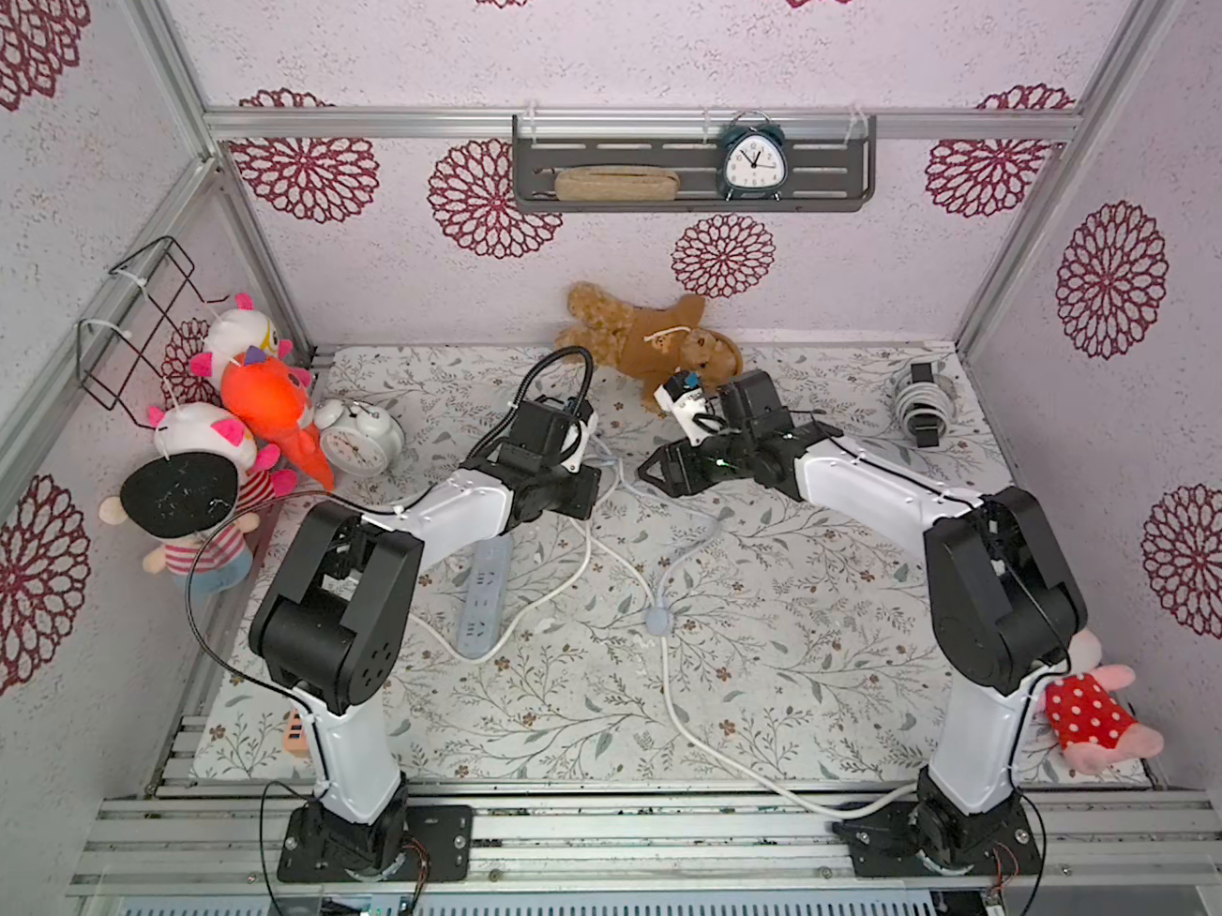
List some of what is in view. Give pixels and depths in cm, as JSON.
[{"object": "white round alarm clock", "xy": [360, 441], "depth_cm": 98.9}, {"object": "black wire basket", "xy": [146, 300], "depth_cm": 80.2}, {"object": "beige pouch on shelf", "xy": [580, 184], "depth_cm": 89.8}, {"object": "orange fox plush", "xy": [252, 384], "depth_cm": 88.2}, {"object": "black-haired doll plush", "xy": [187, 501], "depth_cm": 77.8}, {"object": "white owl plush", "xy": [244, 327], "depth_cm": 97.0}]
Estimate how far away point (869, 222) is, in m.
1.10
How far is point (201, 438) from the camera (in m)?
0.85
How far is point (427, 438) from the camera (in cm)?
111.8
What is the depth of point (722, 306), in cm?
123.3
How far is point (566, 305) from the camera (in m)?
1.17
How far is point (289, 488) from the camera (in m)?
0.99
